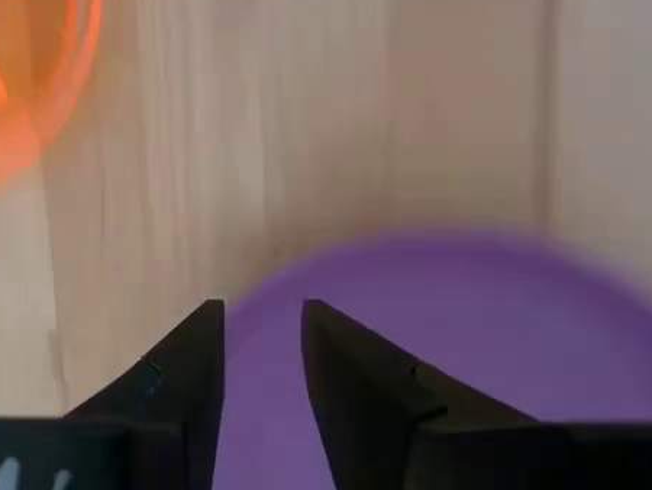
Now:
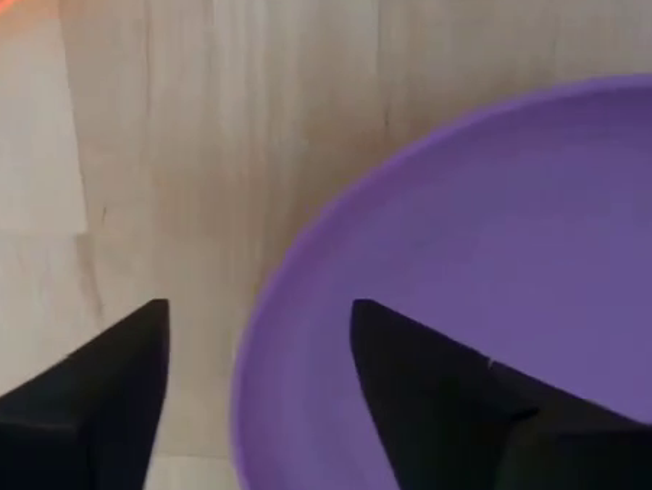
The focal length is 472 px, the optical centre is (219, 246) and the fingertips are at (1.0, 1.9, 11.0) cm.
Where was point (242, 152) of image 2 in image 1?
[172, 270]
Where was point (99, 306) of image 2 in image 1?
[65, 387]
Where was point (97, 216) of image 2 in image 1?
[65, 317]
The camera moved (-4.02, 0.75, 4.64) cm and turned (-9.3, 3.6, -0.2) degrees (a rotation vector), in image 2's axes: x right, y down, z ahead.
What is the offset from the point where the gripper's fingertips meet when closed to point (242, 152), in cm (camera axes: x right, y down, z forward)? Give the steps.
In image 1: (172, 270)
Lens distortion: small
Corrected for the turn = (172, 270) rotated by (9.3, -3.6, 0.2) degrees = (141, 193)
Parallax in x = 141 − 242 = -101 px
Pixels from centre = 141 − 219 = -78 px
Depth = (focal length × move right − pixels from centre × move ahead) ÷ parallax = (472 × (-4.02) − (-78) × 4.64) ÷ (-101) = (-1897.44 − (-361.92)) ÷ (-101) = -1535.52 ÷ (-101) = 15.2 cm
Right of the camera = (x − centre x) × depth ÷ focal length = (242 − 219) × 15.2 ÷ 472 = 0.7 cm
Down from the camera = (y − centre y) × depth ÷ focal length = (152 − 246) × 15.2 ÷ 472 = -3.0 cm
Offset = (right, down, depth) − fingertips = (0.7, -3.0, 15.2) − (1.0, 1.9, 11.0) = (-0.3, -4.9, 4.2) cm
If I closed now, would that point be between the fingertips? no
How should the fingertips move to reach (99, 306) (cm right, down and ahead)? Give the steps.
In image 1: (65, 387)
Lens distortion: small
Corrected for the turn = (65, 387) rotated by (9.3, -3.6, 0.2) degrees = (37, 308)
Parallax in x = 37 − 99 = -62 px
Pixels from centre = 37 − 219 = -182 px
Depth = (focal length × move right − pixels from centre × move ahead) ÷ parallax = (472 × (-4.02) − (-182) × 4.64) ÷ (-62) = (-1897.44 − (-844.48)) ÷ (-62) = -1052.96 ÷ (-62) = 17.0 cm
Right of the camera = (x − centre x) × depth ÷ focal length = (99 − 219) × 17.0 ÷ 472 = -4.3 cm
Down from the camera = (y − centre y) × depth ÷ focal length = (306 − 246) × 17.0 ÷ 472 = 2.2 cm
Offset = (right, down, depth) − fingertips = (-4.3, 2.2, 17.0) − (1.0, 1.9, 11.0) = (-5.3, 0.3, 6.0) cm
If I closed now, would that point be between the fingertips? no
